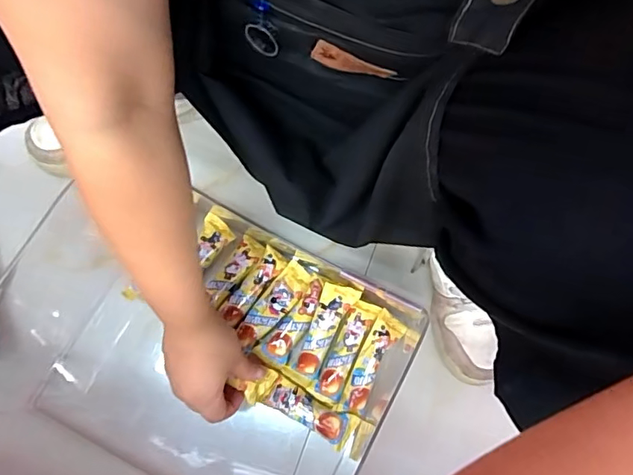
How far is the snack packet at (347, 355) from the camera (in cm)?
51.9
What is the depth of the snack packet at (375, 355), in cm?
52.4
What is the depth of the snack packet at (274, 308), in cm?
53.5
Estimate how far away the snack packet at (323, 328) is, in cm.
52.1
